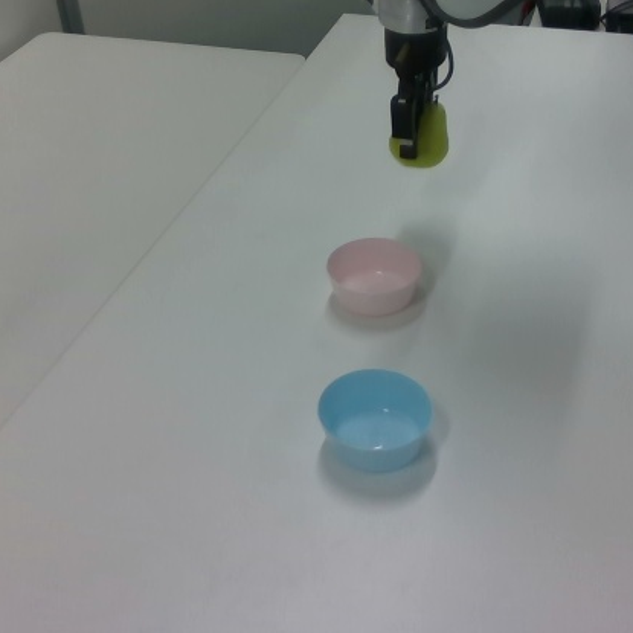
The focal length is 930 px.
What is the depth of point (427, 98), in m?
1.193
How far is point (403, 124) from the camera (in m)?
1.118
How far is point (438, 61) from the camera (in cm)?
110.0
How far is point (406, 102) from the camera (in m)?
1.096
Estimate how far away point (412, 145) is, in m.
1.167
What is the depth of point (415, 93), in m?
1.116
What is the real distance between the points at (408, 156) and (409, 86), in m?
0.096
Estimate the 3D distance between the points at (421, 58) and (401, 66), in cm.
2.6
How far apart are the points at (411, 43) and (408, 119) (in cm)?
8.9
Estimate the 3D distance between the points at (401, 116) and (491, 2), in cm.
22.8
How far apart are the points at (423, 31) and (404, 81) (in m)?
0.072
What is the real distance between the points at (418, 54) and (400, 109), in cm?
6.6
